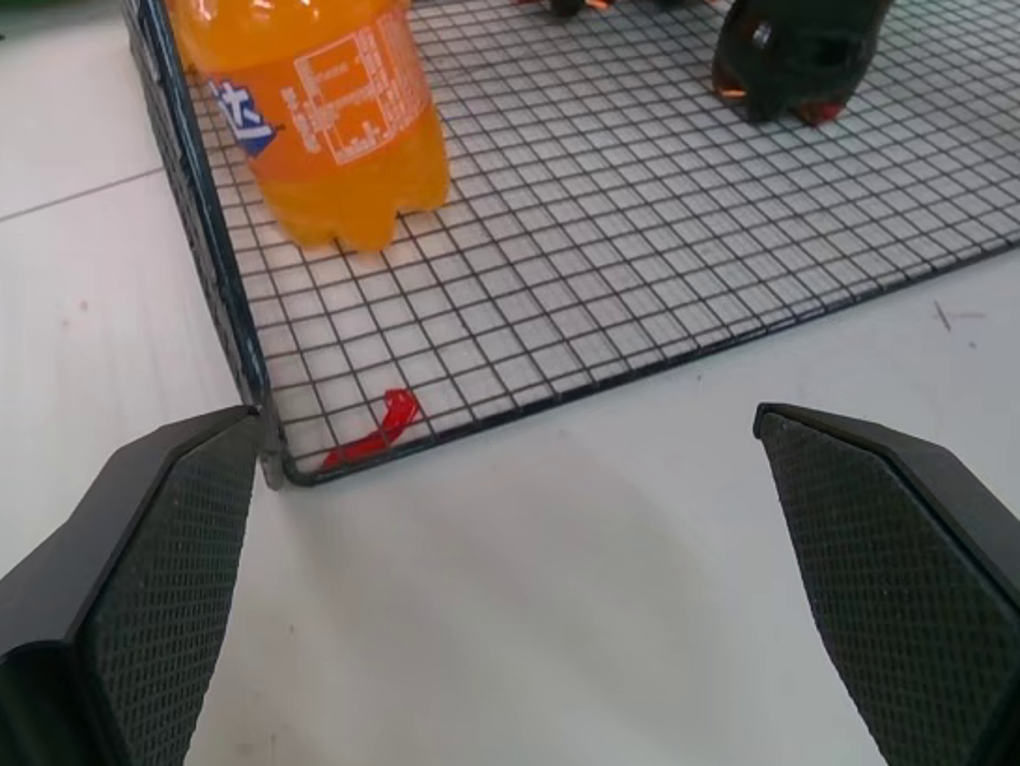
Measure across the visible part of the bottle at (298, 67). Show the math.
True span ≈ 5.8 cm
Edges: (211, 93), (409, 34)
Span in the image = √((409 − 211)² + (93 − 34)²) = 207 px
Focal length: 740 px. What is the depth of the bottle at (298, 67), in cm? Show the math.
Distance = focal length × true span / span in the image = 740 × 5.8 / 207 = 20.7 cm
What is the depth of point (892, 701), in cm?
7.4
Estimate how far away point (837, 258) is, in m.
0.254
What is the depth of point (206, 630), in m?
0.080
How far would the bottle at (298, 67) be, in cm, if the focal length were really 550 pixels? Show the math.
Distance = focal length × true span / span in the image = 550 × 5.8 / 207 = 15.4 cm
